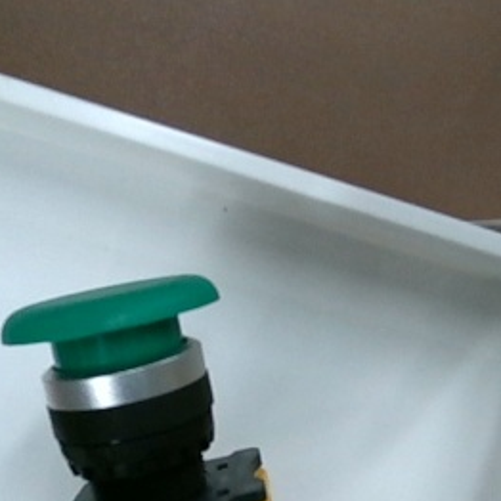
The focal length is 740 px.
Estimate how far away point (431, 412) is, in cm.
23.3
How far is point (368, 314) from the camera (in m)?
0.226
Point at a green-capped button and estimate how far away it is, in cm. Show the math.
Pixel: (106, 329)
Opposite edges: (104, 289), (120, 370)
Apparent size = √((120 - 104)² + (370 - 289)²) = 83 px
True size ≈ 1.4 cm
Distance = focal length · true size / apparent size = 740 · 1.4 / 83 = 12.5 cm
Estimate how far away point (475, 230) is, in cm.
16.7
